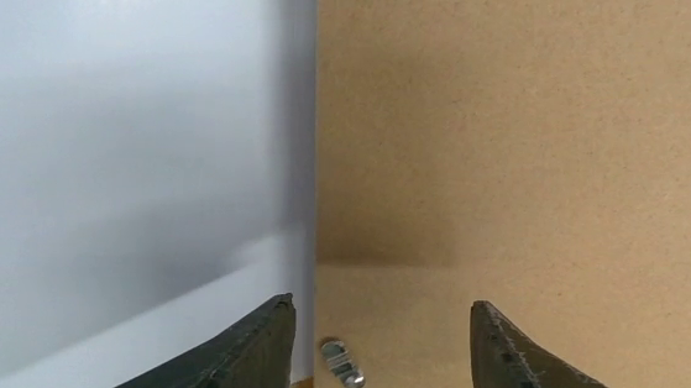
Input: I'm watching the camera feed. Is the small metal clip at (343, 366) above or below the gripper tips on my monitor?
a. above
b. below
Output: b. below
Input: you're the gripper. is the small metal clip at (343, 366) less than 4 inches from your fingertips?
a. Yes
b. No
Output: a. Yes
